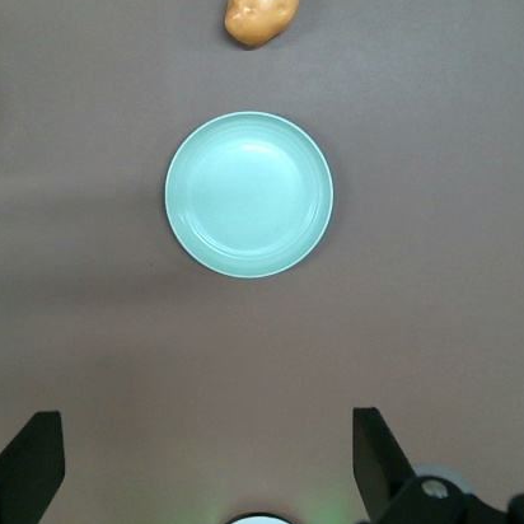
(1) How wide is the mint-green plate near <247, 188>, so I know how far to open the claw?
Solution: 0.199 m
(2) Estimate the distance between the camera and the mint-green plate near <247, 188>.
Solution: 0.595 m
